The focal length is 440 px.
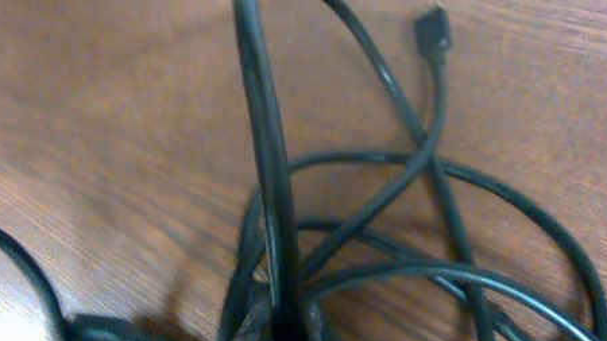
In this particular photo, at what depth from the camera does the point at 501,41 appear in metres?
0.215

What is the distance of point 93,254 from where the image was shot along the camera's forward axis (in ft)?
0.695

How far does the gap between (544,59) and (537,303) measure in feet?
0.376

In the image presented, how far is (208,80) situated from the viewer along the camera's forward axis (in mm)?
246

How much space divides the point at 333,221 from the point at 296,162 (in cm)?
3.5

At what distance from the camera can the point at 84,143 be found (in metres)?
0.245

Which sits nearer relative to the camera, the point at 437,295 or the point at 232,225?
the point at 437,295

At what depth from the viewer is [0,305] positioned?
0.210 metres

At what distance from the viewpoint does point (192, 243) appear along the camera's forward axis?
203mm

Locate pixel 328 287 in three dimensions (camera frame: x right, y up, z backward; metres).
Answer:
(0.010, -0.046, -0.174)

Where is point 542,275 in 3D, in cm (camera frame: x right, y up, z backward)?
(9.0, -3.9, -16.5)

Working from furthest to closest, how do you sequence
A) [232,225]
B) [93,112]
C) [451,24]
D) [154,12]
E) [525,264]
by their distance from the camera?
[154,12] → [93,112] → [451,24] → [232,225] → [525,264]

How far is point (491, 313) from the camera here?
161 mm

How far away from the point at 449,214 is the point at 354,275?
1.84 inches

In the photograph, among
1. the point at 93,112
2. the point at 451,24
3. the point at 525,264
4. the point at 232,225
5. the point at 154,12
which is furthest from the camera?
the point at 154,12

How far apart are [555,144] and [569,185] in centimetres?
1.9

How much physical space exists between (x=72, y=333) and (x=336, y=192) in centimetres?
13.5

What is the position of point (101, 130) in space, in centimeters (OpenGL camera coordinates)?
(-11.5, 2.3, -24.7)

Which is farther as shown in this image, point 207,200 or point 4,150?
point 4,150

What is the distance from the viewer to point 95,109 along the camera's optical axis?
0.255 meters

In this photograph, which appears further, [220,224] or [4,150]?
[4,150]

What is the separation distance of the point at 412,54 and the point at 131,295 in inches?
7.03

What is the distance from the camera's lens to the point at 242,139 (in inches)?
8.76
